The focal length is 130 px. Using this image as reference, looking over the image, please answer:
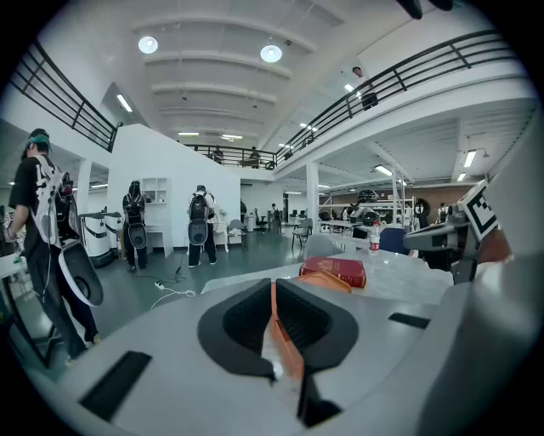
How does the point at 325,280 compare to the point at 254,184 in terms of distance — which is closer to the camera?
the point at 325,280

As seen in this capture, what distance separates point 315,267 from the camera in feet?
1.738

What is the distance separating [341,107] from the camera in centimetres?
229.3

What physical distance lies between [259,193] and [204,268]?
420.4 centimetres

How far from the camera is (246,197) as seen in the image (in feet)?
18.013

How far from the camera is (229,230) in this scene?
315.4 cm

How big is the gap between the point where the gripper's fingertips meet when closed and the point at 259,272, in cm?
54.5

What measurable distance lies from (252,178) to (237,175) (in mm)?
1582

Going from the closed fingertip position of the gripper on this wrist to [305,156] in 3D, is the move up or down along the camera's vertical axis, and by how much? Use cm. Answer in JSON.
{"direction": "up", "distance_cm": 175.8}

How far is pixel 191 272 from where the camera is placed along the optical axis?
6.187 ft

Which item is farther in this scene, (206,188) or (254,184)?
(254,184)

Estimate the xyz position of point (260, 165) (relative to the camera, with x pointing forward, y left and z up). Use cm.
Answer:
(552.8, 53.4, 226.5)

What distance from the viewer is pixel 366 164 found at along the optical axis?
3590mm

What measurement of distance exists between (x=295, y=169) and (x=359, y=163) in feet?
7.175

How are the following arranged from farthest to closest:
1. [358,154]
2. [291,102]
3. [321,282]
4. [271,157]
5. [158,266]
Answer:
[271,157] > [291,102] > [358,154] > [158,266] > [321,282]

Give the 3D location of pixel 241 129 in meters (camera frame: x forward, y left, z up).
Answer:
(6.237, 1.698, 4.834)

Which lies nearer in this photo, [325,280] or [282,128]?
[325,280]

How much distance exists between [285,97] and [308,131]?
7.611ft

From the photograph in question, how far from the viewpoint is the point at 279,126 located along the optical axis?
4995 mm

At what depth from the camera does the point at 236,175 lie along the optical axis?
3.407m

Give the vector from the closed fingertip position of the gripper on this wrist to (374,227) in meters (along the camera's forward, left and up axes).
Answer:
(0.612, -0.671, -0.025)

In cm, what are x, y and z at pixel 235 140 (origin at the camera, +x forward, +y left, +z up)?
(664.2, 216.1, 439.4)

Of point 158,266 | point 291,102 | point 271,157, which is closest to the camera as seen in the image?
point 158,266

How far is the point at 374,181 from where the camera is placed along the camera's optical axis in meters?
1.998

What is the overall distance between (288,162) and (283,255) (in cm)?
299.3

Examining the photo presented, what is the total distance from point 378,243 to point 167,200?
12.560 ft

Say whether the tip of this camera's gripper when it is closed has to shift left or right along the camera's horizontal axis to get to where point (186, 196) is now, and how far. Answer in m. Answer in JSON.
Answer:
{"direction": "left", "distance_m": 2.179}
